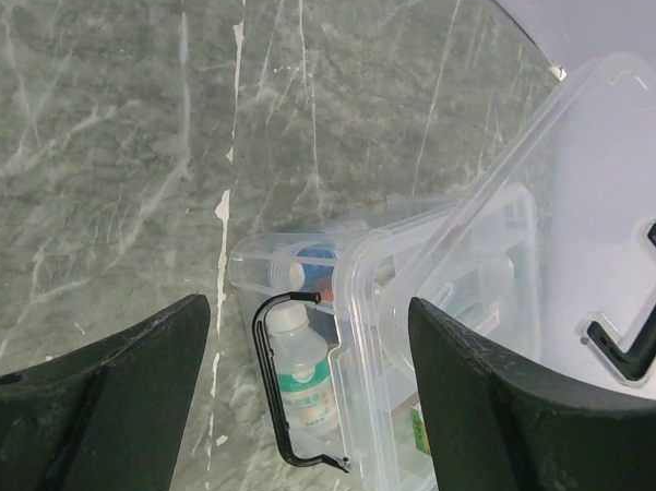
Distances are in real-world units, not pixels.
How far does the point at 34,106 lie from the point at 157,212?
82mm

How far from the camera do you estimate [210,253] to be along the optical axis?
286 mm

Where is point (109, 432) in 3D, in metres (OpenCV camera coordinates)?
(-0.043, 0.037, 0.081)

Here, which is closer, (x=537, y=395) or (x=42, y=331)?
(x=537, y=395)

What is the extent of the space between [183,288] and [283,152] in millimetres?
125

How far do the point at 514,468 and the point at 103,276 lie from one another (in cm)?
23.5

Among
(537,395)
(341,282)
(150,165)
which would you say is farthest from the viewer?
(150,165)

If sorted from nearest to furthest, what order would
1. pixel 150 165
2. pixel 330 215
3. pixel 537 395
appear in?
pixel 537 395 → pixel 150 165 → pixel 330 215

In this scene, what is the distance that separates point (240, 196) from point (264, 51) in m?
0.107

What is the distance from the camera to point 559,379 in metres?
0.079

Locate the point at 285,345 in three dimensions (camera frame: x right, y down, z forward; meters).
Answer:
(-0.029, 0.067, 0.285)

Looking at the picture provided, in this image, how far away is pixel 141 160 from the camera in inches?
9.96

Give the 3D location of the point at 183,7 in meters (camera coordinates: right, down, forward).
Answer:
(-0.090, -0.149, 0.267)

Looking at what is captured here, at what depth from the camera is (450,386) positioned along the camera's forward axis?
0.101 metres

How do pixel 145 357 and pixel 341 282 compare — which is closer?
pixel 145 357

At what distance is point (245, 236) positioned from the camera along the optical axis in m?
0.304

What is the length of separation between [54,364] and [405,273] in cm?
16.9

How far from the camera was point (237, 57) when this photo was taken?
29.4 centimetres

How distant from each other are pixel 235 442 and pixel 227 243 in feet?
0.474

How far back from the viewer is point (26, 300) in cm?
21.6

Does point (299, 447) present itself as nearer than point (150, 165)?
No

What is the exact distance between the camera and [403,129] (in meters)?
0.421

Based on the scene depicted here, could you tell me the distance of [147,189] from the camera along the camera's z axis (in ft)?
0.840
